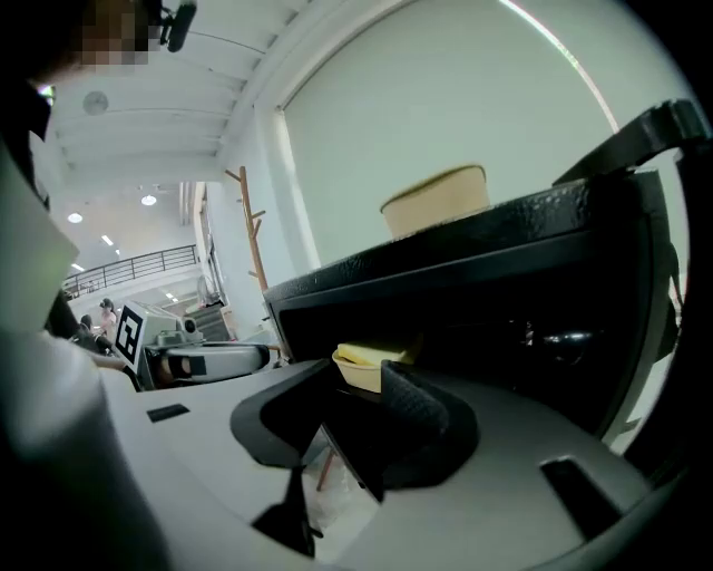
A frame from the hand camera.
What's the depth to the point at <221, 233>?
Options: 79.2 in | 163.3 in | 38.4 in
79.2 in

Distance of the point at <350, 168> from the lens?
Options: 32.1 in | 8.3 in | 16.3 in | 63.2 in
32.1 in

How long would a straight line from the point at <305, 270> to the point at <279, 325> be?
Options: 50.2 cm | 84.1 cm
84.1 cm

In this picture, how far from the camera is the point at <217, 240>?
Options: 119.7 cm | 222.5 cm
222.5 cm

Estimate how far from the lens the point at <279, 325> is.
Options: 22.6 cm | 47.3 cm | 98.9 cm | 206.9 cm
22.6 cm

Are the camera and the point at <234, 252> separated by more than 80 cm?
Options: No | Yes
Yes

